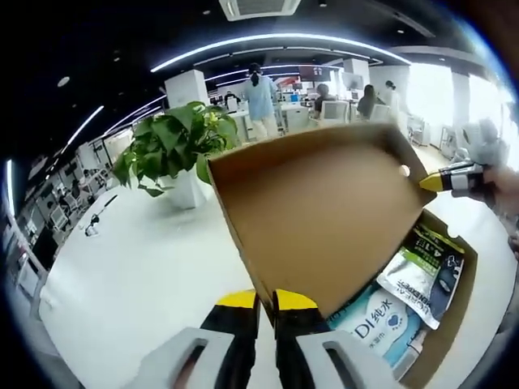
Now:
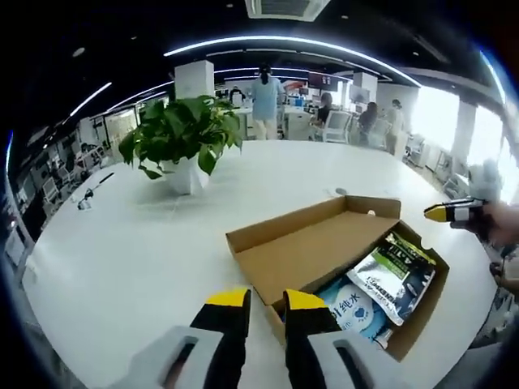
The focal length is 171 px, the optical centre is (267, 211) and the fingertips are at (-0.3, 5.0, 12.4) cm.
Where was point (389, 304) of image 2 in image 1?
[423, 307]
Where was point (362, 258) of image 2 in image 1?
[390, 259]
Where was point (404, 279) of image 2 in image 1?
[436, 276]
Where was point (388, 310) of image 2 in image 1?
[423, 314]
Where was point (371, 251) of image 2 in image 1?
[399, 249]
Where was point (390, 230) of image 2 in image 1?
[416, 223]
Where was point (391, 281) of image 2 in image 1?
[423, 280]
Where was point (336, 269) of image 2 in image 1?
[367, 275]
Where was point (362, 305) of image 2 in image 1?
[395, 312]
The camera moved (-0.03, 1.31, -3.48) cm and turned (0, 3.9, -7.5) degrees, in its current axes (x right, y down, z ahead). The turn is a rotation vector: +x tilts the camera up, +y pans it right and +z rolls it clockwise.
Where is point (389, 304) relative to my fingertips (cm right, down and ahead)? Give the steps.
In image 1: (423, 307)
Lens distortion: too large to triangulate
Estimated depth: about 16.1 cm
Right of the camera: about 16.4 cm
Down from the camera: about 12.6 cm
From the fingertips = (right, down, depth) - fingertips = (16.4, 12.6, 16.1) - (-0.3, 5.0, 12.4) = (16.7, 7.6, 3.7) cm
Is that point where the fingertips would close? no
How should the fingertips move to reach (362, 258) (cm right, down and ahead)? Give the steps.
In image 1: (390, 259)
Lens distortion: too large to triangulate
Estimated depth: about 23.3 cm
Right of the camera: about 14.9 cm
Down from the camera: about 7.5 cm
From the fingertips = (right, down, depth) - fingertips = (14.9, 7.5, 23.3) - (-0.3, 5.0, 12.4) = (15.2, 2.5, 10.9) cm
Is that point where the fingertips would close? no
